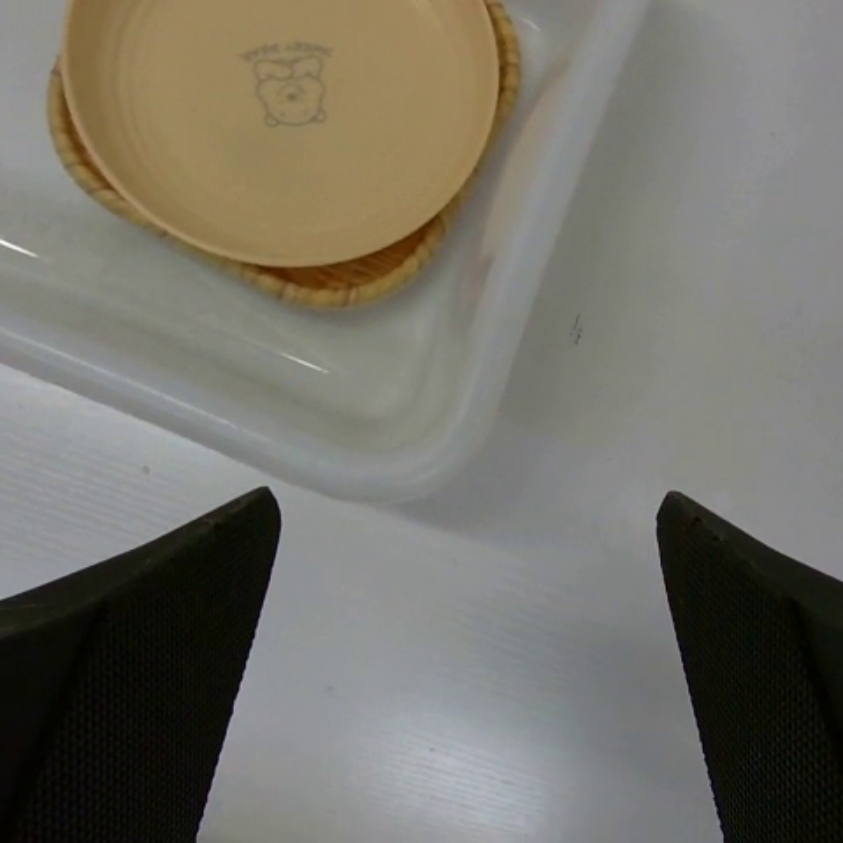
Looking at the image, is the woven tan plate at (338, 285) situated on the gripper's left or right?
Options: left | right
left
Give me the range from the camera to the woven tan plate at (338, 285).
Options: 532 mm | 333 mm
333 mm
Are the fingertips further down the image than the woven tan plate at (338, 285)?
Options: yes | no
yes
